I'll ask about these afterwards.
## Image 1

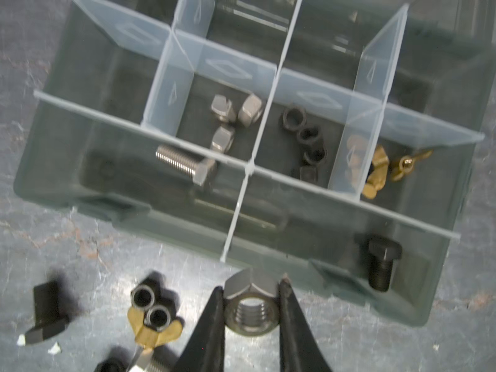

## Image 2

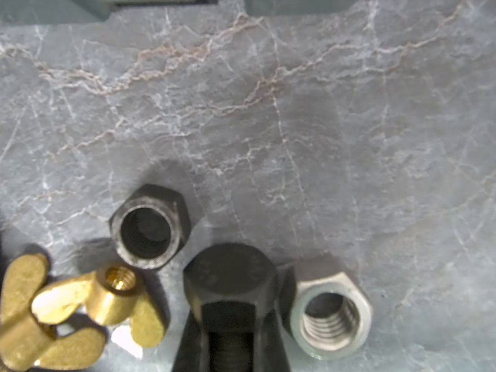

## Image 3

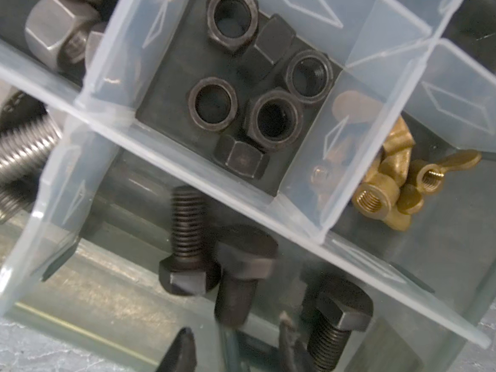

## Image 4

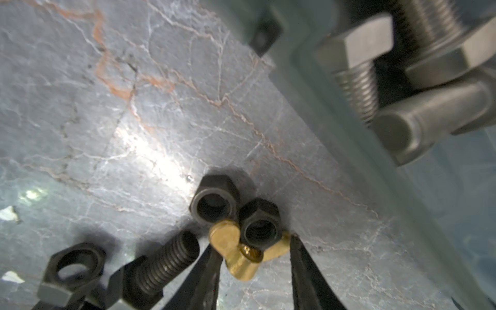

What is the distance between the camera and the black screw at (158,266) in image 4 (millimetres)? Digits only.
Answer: 83
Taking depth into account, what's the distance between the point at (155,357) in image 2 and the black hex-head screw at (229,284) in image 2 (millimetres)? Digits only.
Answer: 48
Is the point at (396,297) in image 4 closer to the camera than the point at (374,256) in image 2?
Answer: no
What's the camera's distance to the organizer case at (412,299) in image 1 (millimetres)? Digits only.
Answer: 162
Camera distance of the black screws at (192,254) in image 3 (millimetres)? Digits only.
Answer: 120
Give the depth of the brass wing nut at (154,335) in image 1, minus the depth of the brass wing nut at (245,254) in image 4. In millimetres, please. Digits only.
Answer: 94
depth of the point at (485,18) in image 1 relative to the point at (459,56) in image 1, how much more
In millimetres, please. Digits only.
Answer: 29
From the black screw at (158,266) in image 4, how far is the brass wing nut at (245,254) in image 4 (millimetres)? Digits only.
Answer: 42
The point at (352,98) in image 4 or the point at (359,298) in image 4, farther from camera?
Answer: point at (359,298) in image 4
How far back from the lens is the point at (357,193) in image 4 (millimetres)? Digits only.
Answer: 96
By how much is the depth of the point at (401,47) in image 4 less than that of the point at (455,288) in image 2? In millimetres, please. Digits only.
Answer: 38
